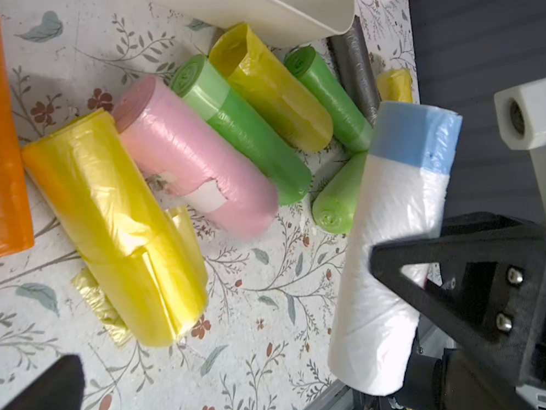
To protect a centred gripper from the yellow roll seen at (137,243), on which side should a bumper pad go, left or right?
Left

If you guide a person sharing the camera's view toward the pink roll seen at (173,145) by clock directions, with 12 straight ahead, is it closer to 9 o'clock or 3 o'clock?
9 o'clock

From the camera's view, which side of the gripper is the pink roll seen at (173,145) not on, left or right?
Right

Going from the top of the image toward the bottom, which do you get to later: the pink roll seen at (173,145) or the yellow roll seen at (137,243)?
The yellow roll

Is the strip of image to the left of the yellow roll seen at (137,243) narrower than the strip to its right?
Yes

